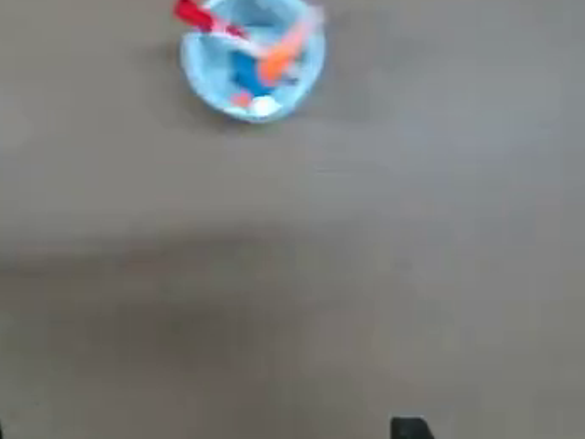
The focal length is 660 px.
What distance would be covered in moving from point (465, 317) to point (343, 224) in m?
0.124

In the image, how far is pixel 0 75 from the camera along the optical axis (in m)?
0.545

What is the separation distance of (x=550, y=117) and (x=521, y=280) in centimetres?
13.2

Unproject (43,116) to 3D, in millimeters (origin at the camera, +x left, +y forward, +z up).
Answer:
(215, 547, 89)

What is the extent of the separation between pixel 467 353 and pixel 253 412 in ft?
0.598

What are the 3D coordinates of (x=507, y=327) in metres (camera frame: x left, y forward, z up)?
(-0.172, 0.547, -0.087)

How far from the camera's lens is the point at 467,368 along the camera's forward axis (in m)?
0.550

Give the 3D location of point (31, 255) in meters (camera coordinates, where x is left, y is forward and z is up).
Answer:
(0.227, 0.554, -0.031)

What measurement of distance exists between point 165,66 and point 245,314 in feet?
0.716

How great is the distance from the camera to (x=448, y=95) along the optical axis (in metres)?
0.536

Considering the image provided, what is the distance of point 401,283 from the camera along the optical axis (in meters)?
0.547

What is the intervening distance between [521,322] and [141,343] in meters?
0.313

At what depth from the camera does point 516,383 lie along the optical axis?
0.549m

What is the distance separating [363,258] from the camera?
546 millimetres

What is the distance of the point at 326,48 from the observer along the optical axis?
53.6 cm

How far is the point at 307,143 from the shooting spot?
54.2cm

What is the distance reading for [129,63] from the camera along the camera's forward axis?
542 millimetres

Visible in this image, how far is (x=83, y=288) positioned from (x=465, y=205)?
0.326 m
